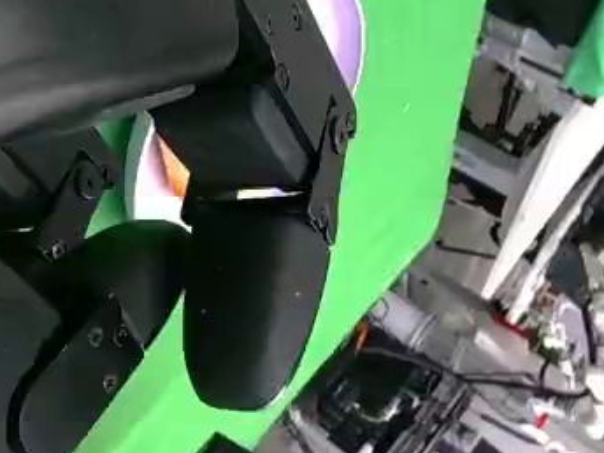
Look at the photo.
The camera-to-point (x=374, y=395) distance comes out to 3.08 m.
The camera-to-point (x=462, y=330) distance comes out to 2.78 m.
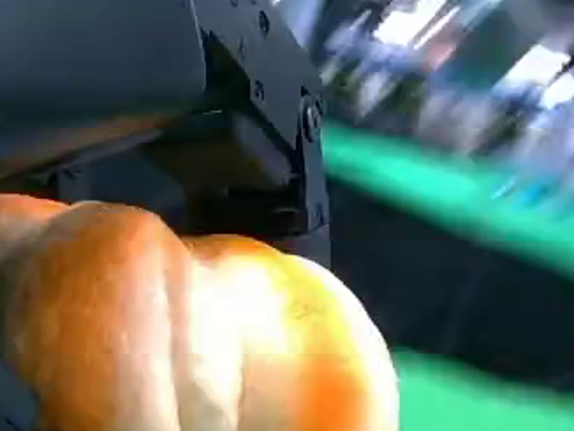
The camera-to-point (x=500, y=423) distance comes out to 0.43 m.
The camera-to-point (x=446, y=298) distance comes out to 0.83 m.
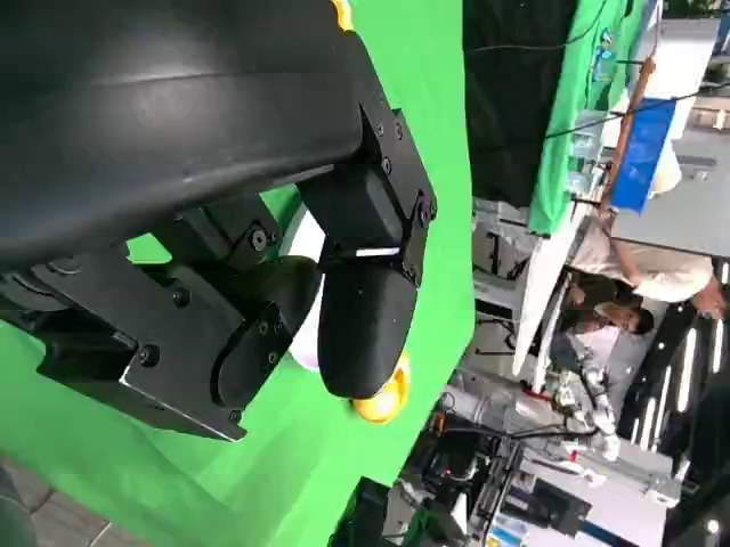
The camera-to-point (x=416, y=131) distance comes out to 0.51 m.
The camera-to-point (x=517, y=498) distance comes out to 3.11 m.
